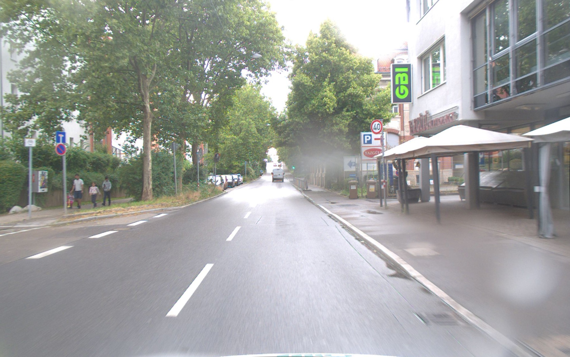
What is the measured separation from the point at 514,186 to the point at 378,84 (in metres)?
25.8

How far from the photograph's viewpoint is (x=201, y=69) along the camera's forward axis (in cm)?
2993

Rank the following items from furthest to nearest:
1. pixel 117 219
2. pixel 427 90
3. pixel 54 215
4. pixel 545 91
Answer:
pixel 427 90, pixel 54 215, pixel 117 219, pixel 545 91

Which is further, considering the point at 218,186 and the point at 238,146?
the point at 238,146

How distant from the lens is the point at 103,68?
20.8 metres

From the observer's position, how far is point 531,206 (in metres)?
16.8

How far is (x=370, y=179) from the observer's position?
2919 centimetres

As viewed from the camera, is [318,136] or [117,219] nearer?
[117,219]

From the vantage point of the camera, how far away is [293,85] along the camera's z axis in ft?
128

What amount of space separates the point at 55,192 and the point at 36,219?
8.20 m

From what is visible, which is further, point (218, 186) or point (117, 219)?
point (218, 186)

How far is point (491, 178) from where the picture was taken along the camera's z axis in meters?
20.2

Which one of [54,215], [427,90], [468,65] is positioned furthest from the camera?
[427,90]

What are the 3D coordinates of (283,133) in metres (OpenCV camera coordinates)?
(-0.49, -3.46, 41.04)

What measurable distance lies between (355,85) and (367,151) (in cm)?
1062

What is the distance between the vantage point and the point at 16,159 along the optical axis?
25.6 metres

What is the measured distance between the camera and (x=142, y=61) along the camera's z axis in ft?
69.3

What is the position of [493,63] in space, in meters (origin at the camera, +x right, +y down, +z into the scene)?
(6.50, -3.41, 15.25)

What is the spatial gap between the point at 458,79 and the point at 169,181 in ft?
52.5

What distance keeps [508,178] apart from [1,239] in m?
17.3

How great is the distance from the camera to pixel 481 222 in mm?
13216

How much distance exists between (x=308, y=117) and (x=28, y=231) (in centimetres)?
2732

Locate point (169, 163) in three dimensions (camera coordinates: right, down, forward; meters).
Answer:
(-6.53, -0.65, 25.99)
